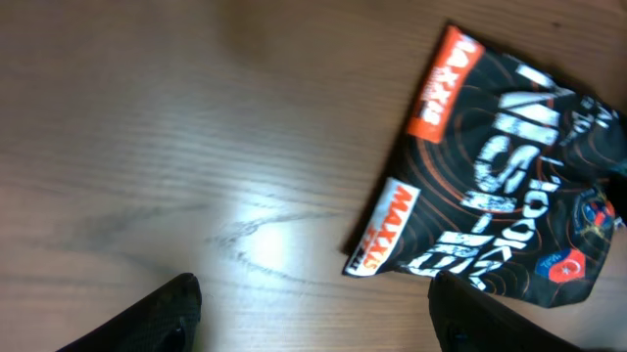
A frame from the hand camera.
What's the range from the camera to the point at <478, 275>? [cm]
27.7 cm
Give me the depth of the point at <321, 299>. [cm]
29.2 cm
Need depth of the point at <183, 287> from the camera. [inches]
3.4 in
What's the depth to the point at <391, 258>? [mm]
237 mm
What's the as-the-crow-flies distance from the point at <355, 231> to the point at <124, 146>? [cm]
18.0 cm
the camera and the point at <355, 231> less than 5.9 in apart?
no
